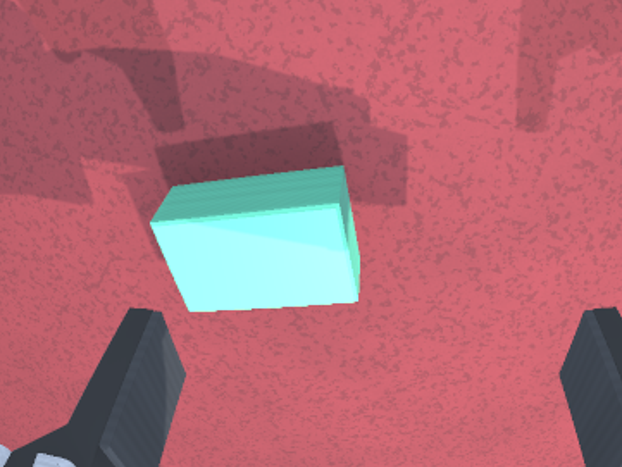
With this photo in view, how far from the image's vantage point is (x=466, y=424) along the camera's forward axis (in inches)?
7.97

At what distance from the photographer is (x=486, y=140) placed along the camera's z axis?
125mm

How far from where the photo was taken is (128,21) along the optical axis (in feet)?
0.383

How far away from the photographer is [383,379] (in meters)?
0.187

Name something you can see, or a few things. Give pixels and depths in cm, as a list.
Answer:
- block [261, 240]: 12.7 cm

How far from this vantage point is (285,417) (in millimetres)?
210

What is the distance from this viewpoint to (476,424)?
20.2 cm

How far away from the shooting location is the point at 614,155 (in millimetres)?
123

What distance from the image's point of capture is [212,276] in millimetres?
136
